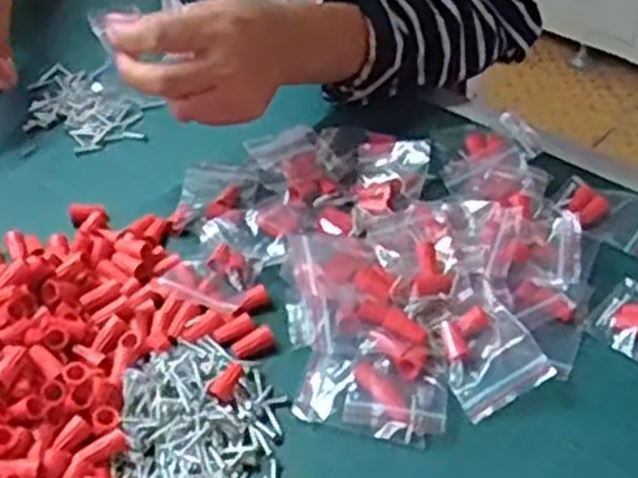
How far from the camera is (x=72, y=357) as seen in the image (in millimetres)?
449

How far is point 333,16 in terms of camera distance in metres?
0.594

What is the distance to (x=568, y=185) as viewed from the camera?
22.02 inches

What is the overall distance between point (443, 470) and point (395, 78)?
323mm

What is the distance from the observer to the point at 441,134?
2.004ft

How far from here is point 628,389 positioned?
44.1 centimetres

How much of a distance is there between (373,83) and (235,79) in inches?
5.14

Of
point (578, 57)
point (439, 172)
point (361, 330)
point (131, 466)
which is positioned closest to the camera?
point (131, 466)

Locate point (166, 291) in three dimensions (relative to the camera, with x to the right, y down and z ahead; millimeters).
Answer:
(-85, 29, 485)

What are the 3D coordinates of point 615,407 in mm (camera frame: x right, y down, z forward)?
(149, 85, 434)

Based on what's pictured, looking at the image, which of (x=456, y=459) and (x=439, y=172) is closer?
(x=456, y=459)

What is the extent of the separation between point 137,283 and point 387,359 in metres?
0.156

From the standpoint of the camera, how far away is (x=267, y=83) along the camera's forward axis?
55.2 cm

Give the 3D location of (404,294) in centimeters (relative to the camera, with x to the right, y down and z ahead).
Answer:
(4.7, 3.0, 47.2)

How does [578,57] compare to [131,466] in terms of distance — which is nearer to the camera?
[131,466]

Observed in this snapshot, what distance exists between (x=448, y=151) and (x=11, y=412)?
12.90 inches

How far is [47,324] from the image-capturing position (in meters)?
0.454

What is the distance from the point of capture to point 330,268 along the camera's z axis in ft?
1.612

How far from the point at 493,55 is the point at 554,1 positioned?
1.349 metres

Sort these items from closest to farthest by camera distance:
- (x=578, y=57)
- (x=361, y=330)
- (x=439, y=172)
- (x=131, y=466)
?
(x=131, y=466) < (x=361, y=330) < (x=439, y=172) < (x=578, y=57)

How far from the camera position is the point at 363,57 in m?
0.609

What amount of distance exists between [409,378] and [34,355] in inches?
7.57

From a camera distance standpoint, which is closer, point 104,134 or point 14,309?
point 14,309
